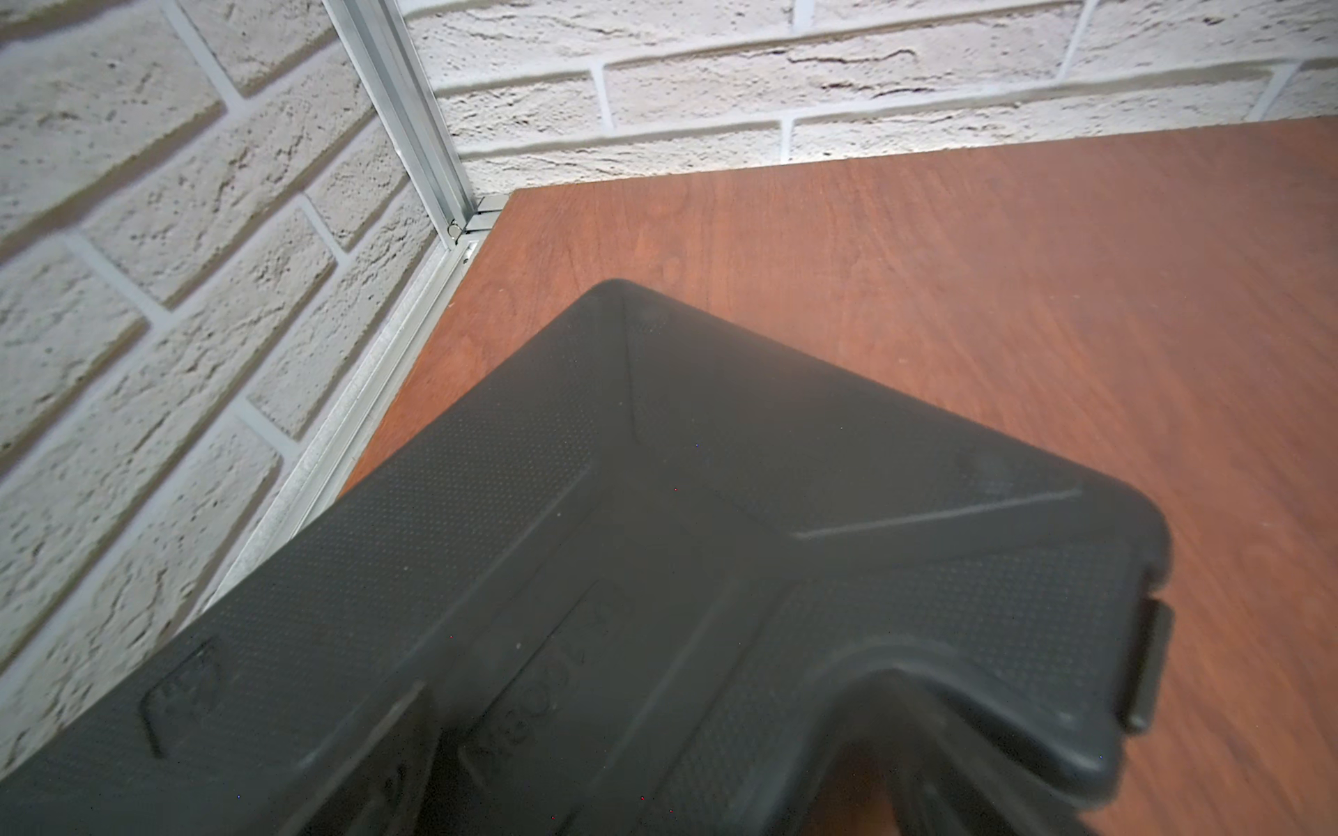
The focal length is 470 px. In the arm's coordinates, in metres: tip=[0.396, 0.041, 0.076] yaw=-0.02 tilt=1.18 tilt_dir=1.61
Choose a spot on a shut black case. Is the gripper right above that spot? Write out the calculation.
Shut black case: at (723, 471)
Going straight down, the gripper lands at: (661, 698)
Gap right in the picture ~ 0.017 m
Gap up in the picture ~ 0.051 m
Picture right, in the arm's axes = (cos(yaw), sin(yaw)) = (cos(-0.02), sin(-0.02)) = (1.000, -0.020)
Picture up, in the arm's axes = (-sin(yaw), cos(yaw)) = (0.020, 1.000)
Move = gap right * picture right + gap up * picture up = 0.017 * (1.000, -0.020) + 0.051 * (0.020, 1.000) = (0.018, 0.051) m
Target = tip + move = (0.396, 0.041) + (0.018, 0.051) = (0.414, 0.092) m
Distance to move = sqrt(0.018**2 + 0.051**2) = 0.054 m
Lined up (within 0.02 m)? 0.054 >= 0.02, so no
